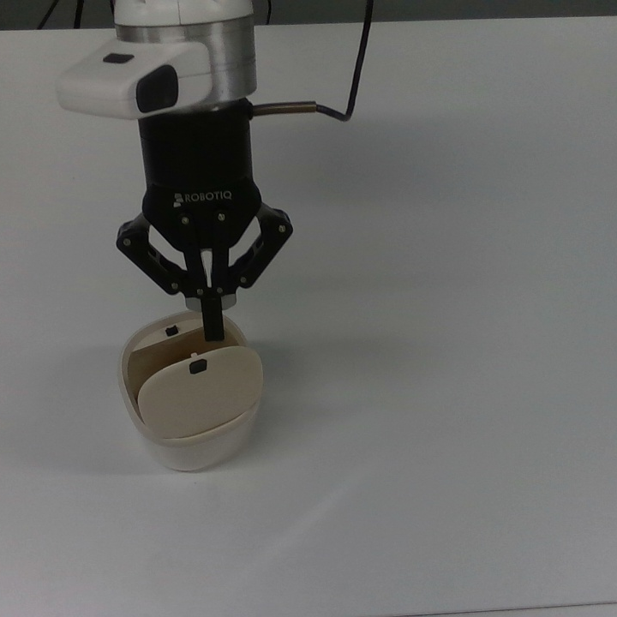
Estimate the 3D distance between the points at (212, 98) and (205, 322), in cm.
17.3
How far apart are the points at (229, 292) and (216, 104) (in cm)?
14.0
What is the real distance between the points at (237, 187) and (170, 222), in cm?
5.3
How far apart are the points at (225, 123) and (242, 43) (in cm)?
5.0
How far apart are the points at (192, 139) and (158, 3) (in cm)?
8.2
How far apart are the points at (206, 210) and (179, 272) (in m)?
0.058
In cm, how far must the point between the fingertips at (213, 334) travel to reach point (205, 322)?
2.1
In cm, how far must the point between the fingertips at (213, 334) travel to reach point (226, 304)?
3.1
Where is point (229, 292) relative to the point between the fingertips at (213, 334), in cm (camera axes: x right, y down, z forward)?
1.3, -3.2, -2.9
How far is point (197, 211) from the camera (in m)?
0.531
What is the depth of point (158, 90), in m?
0.442
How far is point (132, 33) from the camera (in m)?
0.459
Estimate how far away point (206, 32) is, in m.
0.450
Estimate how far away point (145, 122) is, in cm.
49.2
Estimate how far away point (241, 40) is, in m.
0.467
